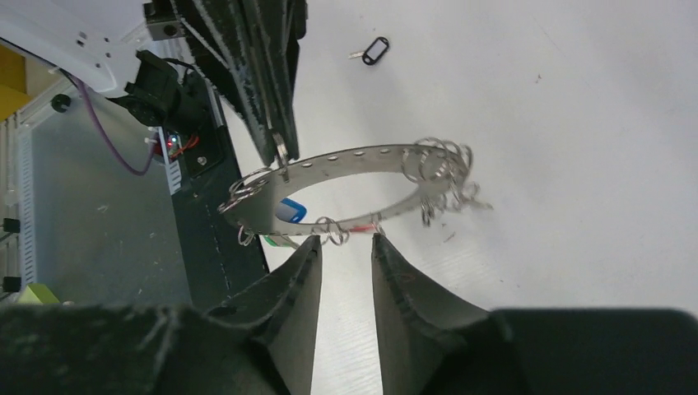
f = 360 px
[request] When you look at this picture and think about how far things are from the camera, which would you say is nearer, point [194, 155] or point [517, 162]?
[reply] Between point [194, 155] and point [517, 162], the one that comes first in depth is point [517, 162].
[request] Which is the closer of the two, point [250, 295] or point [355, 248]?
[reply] Comparing how far point [250, 295] and point [355, 248] are from the camera, the nearer is point [250, 295].
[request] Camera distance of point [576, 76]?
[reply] Looking through the camera, point [576, 76] is about 40.1 centimeters away.
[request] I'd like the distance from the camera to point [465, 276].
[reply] The camera sees point [465, 276] at a depth of 39.0 centimeters.
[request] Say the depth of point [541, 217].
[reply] The distance from the camera to point [541, 217] comes out to 37.8 centimeters.
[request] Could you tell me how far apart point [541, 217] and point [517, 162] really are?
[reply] Point [541, 217] and point [517, 162] sit about 6.7 centimeters from each other.
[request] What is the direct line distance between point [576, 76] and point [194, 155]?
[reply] From point [576, 76] to point [194, 155] it is 54.2 centimeters.
